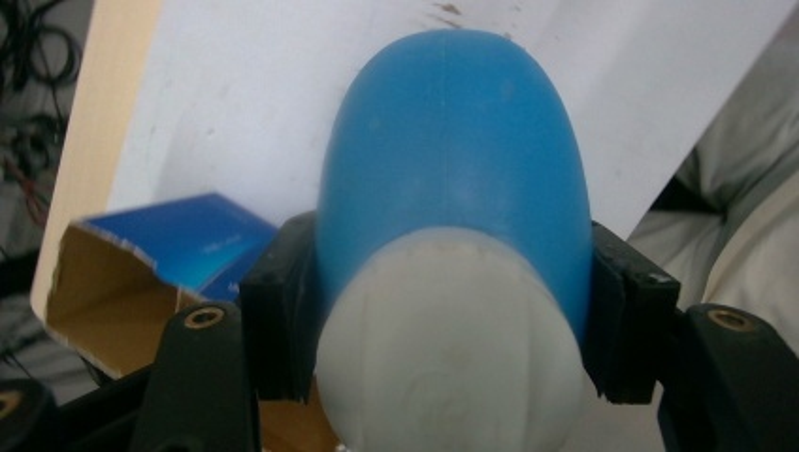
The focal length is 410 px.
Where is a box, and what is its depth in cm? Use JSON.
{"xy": [159, 258], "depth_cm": 29.7}
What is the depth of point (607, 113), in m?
0.350
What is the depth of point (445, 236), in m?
0.068
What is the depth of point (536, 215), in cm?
7.6
